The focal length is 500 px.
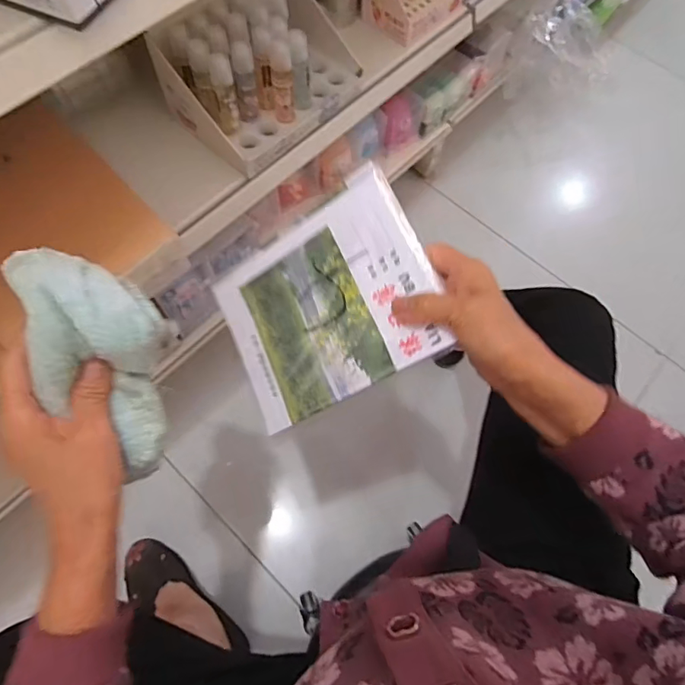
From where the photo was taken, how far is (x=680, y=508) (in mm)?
334

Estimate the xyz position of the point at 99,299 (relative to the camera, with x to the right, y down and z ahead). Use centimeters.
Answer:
(-15.1, -2.8, 31.2)

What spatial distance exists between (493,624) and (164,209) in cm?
64.0

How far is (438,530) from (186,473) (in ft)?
1.505

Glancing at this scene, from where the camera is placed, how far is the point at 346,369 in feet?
1.332

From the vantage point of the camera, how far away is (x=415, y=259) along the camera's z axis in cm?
38.0

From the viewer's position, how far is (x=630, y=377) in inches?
38.68

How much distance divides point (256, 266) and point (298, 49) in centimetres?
30.2

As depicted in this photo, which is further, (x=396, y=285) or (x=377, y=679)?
(x=396, y=285)

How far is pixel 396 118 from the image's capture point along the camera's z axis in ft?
2.825

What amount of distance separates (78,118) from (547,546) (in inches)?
29.20

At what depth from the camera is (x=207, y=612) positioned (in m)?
0.733

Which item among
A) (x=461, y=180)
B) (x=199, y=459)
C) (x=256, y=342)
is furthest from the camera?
(x=461, y=180)

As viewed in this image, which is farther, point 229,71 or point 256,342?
point 229,71

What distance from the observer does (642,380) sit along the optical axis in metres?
0.972

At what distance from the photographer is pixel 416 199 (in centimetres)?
106.0

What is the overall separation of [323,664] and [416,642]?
0.288ft

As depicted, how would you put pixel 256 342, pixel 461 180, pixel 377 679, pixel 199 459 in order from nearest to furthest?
pixel 377 679
pixel 256 342
pixel 199 459
pixel 461 180

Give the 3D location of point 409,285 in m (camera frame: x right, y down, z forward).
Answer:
(0.052, -0.046, 0.380)

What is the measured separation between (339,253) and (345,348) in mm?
78

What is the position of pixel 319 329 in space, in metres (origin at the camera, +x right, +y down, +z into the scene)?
(-0.019, -0.013, 0.418)

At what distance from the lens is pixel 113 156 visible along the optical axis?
0.654 meters

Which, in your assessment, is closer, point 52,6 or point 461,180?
point 52,6
